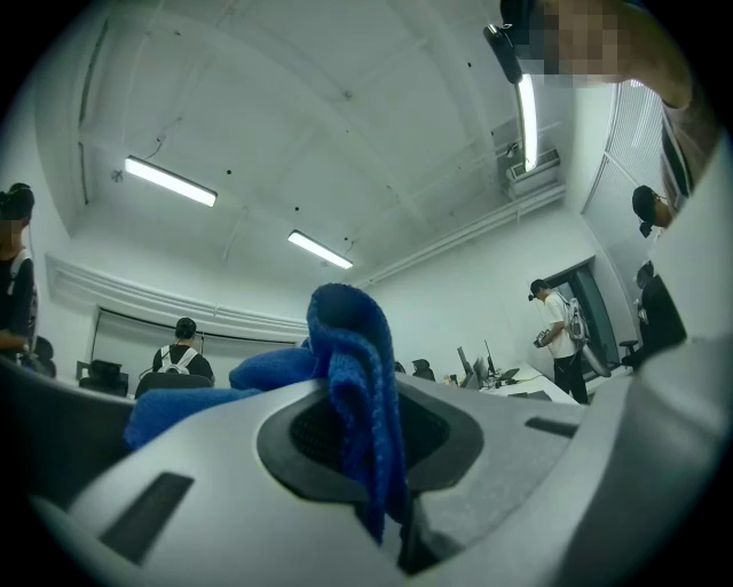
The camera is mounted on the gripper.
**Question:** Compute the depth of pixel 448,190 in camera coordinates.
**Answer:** 245.1cm

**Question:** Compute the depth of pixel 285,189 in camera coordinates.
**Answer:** 204.8cm

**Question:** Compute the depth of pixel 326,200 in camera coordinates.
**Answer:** 234.5cm

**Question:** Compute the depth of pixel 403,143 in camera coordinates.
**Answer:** 175.3cm

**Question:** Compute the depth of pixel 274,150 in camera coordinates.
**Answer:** 155.9cm

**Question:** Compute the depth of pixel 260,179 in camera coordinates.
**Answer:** 181.8cm

